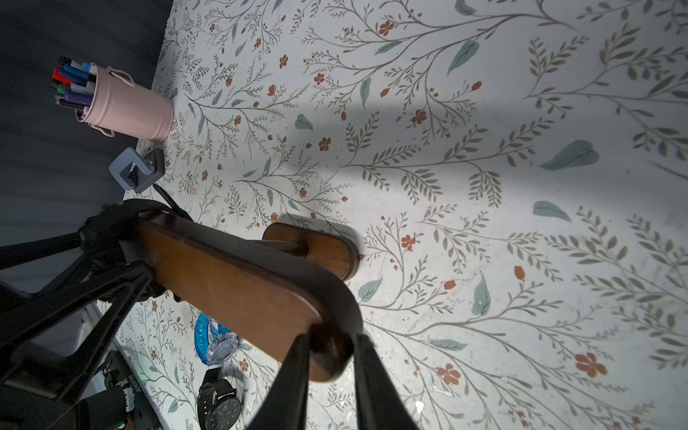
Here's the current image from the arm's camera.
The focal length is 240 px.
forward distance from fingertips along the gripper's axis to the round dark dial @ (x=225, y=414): 0.098 metres
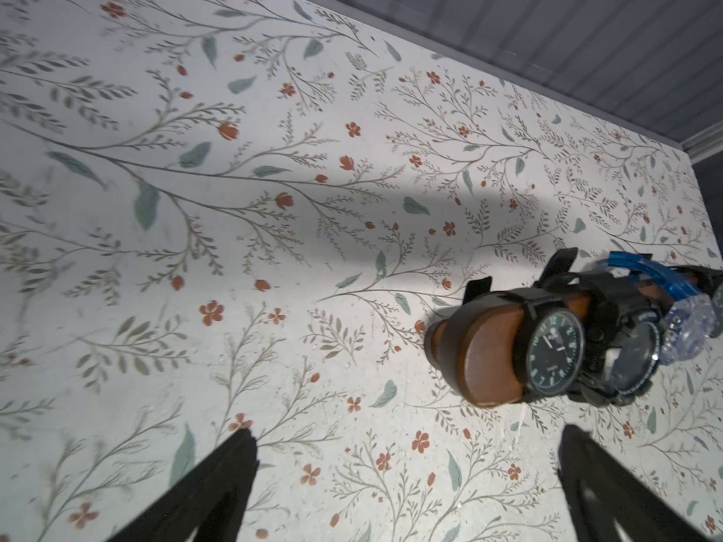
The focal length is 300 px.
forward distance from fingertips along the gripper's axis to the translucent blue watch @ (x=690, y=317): 0.079 metres
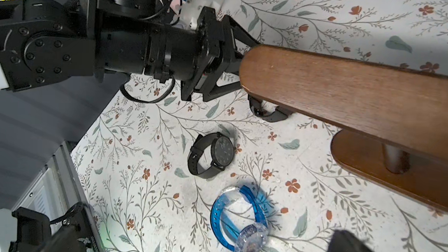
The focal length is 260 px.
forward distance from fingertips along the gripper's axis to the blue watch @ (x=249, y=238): 0.131 metres
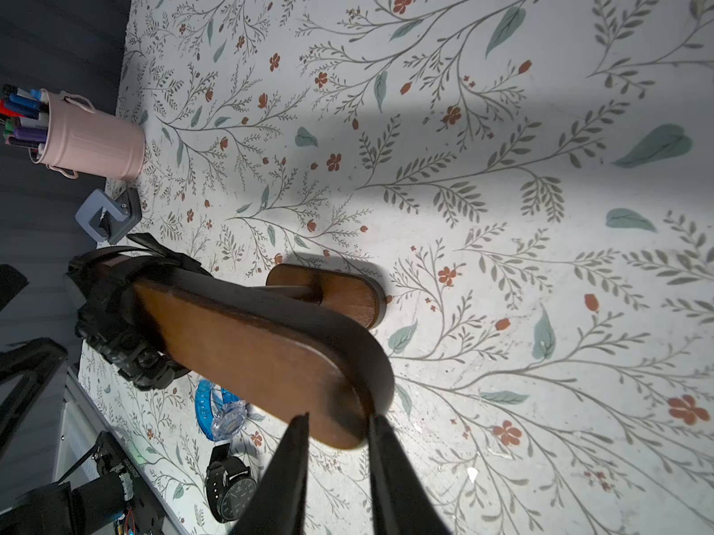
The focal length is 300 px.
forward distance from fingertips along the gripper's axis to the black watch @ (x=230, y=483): 0.117 metres
